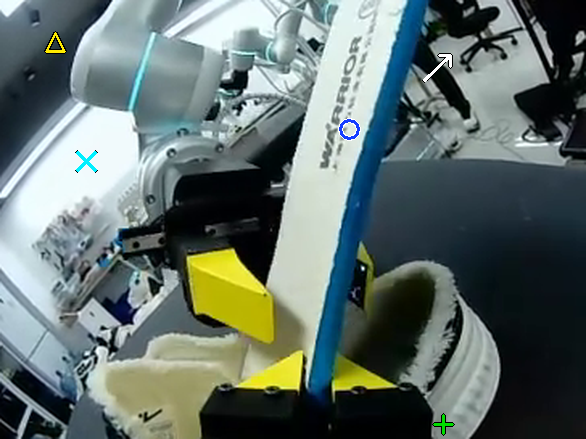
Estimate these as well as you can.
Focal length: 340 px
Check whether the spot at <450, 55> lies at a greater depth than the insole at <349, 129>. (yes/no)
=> Yes.
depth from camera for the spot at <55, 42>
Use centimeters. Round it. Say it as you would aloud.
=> Two hundred ninety-nine centimetres.
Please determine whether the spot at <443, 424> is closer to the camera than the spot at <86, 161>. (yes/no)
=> Yes.
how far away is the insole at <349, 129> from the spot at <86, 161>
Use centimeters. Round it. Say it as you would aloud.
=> Four hundred sixty-five centimetres.
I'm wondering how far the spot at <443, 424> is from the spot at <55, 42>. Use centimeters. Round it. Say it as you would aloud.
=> Four hundred seventy-five centimetres.
